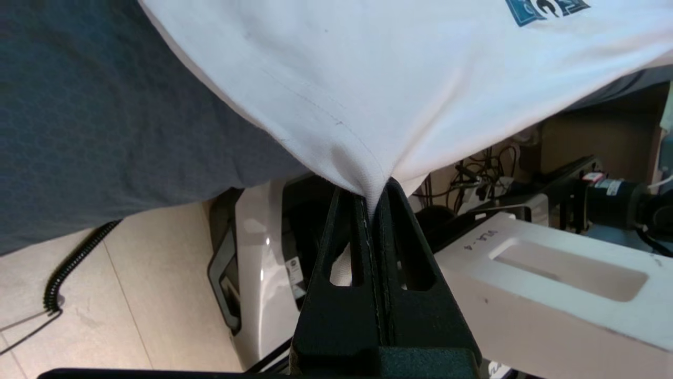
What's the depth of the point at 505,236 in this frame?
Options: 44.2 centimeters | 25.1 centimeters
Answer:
44.2 centimeters
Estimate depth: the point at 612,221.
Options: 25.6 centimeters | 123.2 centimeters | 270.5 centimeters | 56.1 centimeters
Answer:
56.1 centimeters
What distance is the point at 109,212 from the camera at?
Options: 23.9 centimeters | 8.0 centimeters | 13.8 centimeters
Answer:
23.9 centimeters
